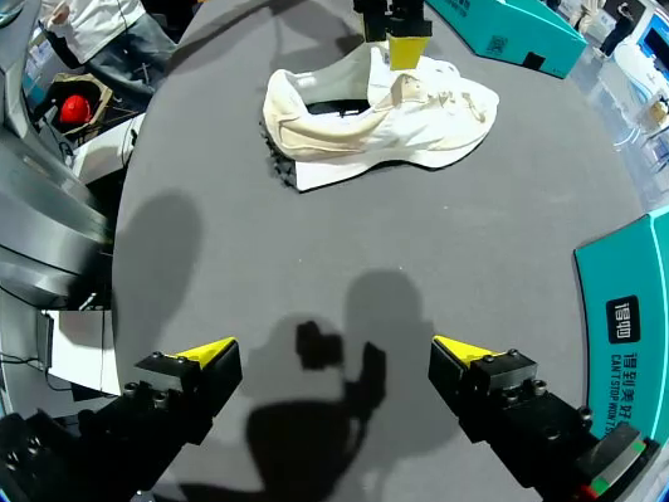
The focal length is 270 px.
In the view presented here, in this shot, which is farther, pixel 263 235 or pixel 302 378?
pixel 263 235

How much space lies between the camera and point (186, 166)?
0.30 m

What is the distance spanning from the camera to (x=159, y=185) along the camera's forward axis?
0.952ft

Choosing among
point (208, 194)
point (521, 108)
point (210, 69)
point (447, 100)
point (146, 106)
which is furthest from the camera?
point (146, 106)

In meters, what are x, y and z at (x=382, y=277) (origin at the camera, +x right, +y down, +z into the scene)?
(0.047, 0.026, 0.256)

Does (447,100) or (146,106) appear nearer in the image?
(447,100)

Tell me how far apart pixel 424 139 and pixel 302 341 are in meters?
0.24

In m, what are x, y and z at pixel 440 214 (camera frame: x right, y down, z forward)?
(0.116, -0.040, 0.273)

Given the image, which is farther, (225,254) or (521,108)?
(521,108)

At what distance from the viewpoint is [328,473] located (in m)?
0.20

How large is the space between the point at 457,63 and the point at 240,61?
38.0cm

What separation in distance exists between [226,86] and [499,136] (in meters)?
0.42

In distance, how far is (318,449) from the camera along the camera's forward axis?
21.0 cm

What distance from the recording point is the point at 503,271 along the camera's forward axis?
0.26m

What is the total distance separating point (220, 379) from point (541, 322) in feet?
1.07

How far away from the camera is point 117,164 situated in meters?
0.57

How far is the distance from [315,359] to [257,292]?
0.282ft

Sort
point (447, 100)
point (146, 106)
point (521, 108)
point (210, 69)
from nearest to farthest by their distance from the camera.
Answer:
point (447, 100) → point (521, 108) → point (210, 69) → point (146, 106)

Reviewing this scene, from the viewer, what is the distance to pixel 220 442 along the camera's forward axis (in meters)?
0.21

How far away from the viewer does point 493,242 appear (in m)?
0.26

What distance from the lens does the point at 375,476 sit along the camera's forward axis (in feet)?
0.65

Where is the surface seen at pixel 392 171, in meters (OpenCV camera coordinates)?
(0.066, -0.089, 0.287)

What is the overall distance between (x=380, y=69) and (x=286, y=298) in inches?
9.48
